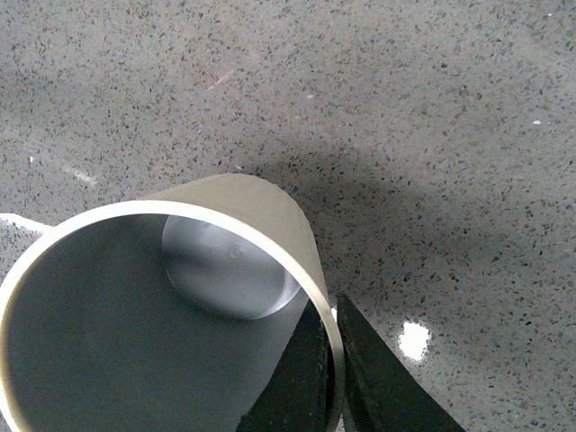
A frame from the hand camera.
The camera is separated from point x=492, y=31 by 180 mm.
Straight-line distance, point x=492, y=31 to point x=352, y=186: 105 mm.
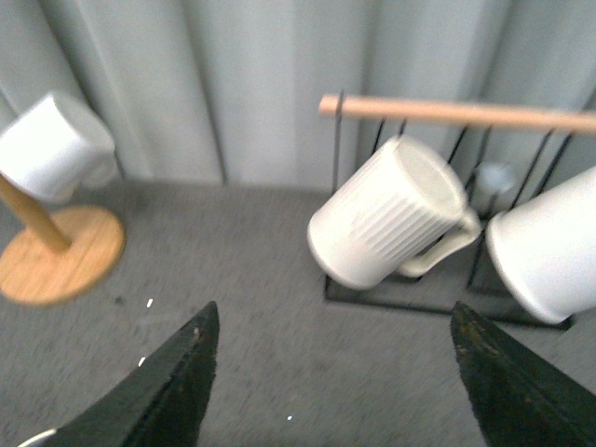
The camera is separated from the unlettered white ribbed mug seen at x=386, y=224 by 252 mm.
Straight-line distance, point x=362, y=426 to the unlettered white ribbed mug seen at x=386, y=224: 160 mm.
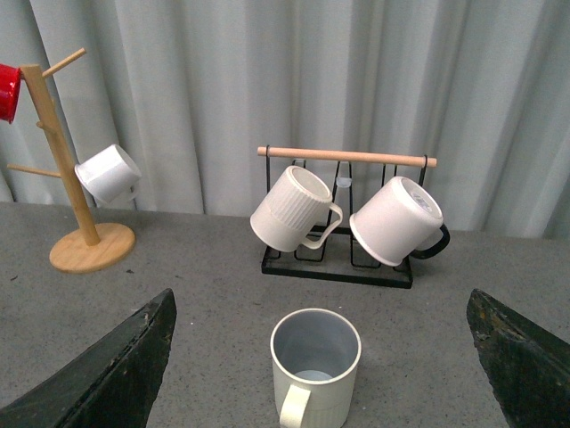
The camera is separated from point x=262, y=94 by 566 mm.
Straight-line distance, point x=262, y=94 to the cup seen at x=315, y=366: 407 mm.
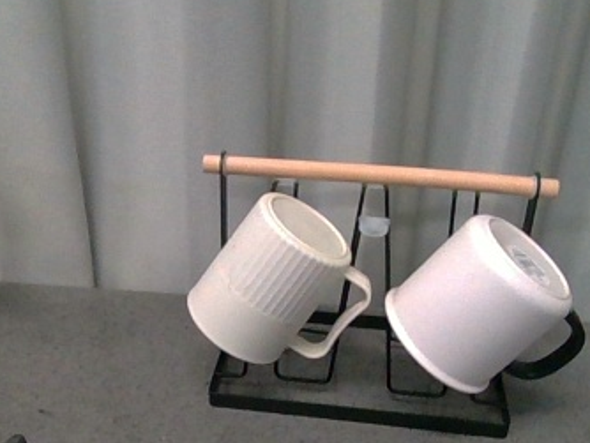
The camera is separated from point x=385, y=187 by 529 mm.
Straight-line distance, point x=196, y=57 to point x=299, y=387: 277 mm.
